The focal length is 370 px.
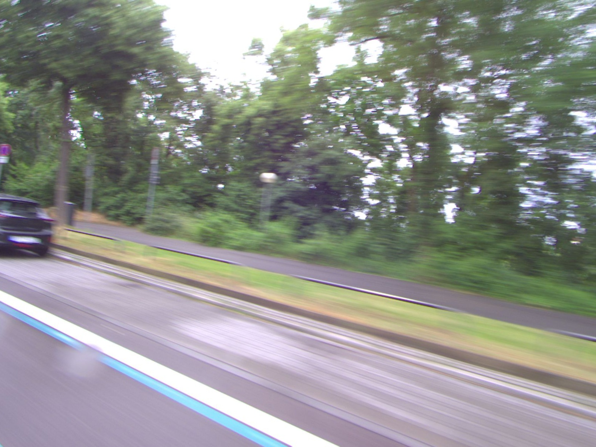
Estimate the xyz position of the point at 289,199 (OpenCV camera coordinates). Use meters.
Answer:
(-0.45, -1.30, 20.80)

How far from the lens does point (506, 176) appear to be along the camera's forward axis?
18187mm

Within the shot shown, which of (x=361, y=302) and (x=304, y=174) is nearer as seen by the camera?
(x=361, y=302)

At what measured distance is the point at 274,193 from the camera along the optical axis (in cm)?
2112

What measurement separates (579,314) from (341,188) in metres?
13.5

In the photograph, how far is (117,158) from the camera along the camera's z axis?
24241 mm

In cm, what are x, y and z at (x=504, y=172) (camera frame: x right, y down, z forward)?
(1040, -247, 1843)

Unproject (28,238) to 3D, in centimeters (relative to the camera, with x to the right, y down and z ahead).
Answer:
(-647, 37, 894)

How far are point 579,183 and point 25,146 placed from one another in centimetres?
3728

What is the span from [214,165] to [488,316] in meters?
18.5

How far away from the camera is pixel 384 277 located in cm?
1134

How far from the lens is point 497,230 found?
1815 centimetres

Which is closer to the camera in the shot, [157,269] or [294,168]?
[157,269]

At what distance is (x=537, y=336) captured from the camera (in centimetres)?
592

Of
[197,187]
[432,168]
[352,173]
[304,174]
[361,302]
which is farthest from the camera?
[197,187]

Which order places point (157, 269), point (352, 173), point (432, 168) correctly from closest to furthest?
point (157, 269) → point (432, 168) → point (352, 173)

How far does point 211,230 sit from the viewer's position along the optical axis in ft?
48.7

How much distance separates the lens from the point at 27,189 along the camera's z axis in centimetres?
2595

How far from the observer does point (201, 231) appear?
15240mm

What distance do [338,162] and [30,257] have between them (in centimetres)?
1511

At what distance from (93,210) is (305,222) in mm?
14275

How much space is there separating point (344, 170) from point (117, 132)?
43.4ft

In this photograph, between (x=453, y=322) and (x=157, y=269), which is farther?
(x=157, y=269)
